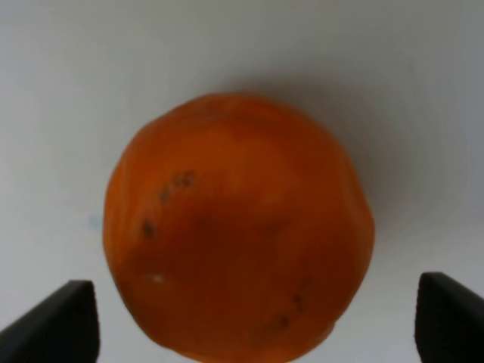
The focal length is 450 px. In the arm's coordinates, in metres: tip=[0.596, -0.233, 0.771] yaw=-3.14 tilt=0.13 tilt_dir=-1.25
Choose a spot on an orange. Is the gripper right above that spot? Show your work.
Orange: at (239, 228)
Where the gripper would land: (258, 301)
Gap right in the picture ≈ -0.004 m
Gap up in the picture ≈ 0.023 m
Picture right, in the arm's axes = (cos(yaw), sin(yaw)) = (cos(-3.14), sin(-3.14)) = (-1.000, -0.002)
Picture up, in the arm's axes = (-sin(yaw), cos(yaw)) = (0.002, -1.000)
Move = gap right · picture right + gap up · picture up = -0.004 · (-1.000, -0.002) + 0.023 · (0.002, -1.000) = (0.004, -0.023) m
New position = tip + move = (0.596, -0.233) + (0.004, -0.023) = (0.600, -0.256) m
Length of the move = √(0.004² + (-0.023)²) = 0.023 m
Lined up (within 0.02 m)? 0.023 ≥ 0.02, so no
